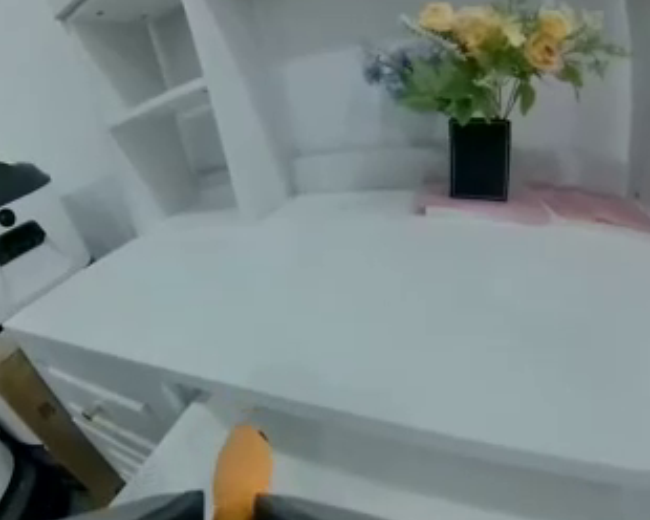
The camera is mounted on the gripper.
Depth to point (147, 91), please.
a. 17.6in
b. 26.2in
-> b
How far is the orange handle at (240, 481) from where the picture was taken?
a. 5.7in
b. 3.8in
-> b
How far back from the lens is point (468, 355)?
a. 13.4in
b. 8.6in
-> b
